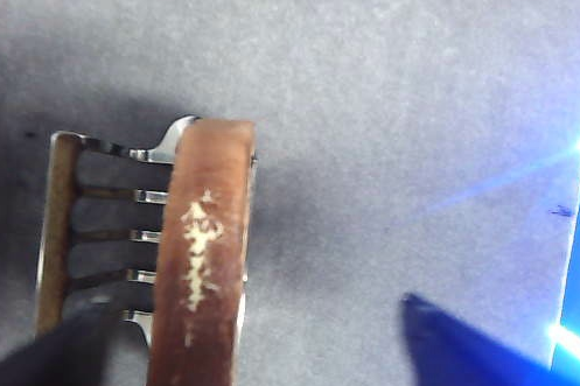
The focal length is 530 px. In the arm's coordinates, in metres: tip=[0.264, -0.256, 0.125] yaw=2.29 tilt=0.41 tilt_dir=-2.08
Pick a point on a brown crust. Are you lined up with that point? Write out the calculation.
Brown crust: at (197, 299)
Going straight down, the gripper lands at: (258, 313)
Gap right in the picture ≈ -0.008 m
Gap up in the picture ≈ 0.007 m
Picture right, in the arm's axes = (cos(yaw), sin(yaw)) = (cos(2.29), sin(2.29)) = (-0.659, 0.752)
Picture up, in the arm's axes = (-sin(yaw), cos(yaw)) = (-0.752, -0.659)
Move = gap right · picture right + gap up · picture up = -0.008 · (-0.659, 0.752) + 0.007 · (-0.752, -0.659) = (0.000, -0.011) m
New position = tip + move = (0.264, -0.256) + (0.000, -0.011) = (0.264, -0.267) m
Distance to move = √(0.000² + (-0.011)²) = 0.011 m
Lined up (within 0.02 m)? 0.011 < 0.02, so yes
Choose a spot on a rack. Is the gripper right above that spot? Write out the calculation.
Rack: at (56, 224)
Going straight down, the gripper lands at: (258, 313)
Gap right in the picture ≈ -0.100 m
Gap up in the picture ≈ 0.022 m
Picture right, in the arm's axes = (cos(yaw), sin(yaw)) = (cos(2.29), sin(2.29)) = (-0.659, 0.752)
Picture up, in the arm's axes = (-sin(yaw), cos(yaw)) = (-0.752, -0.659)
Move = gap right · picture right + gap up · picture up = -0.100 · (-0.659, 0.752) + 0.022 · (-0.752, -0.659) = (0.049, -0.090) m
New position = tip + move = (0.264, -0.256) + (0.049, -0.090) = (0.313, -0.346) m
Distance to move = √(0.049² + (-0.090)²) = 0.102 m
Lined up (within 0.02 m)? 0.102 ≥ 0.02, so no
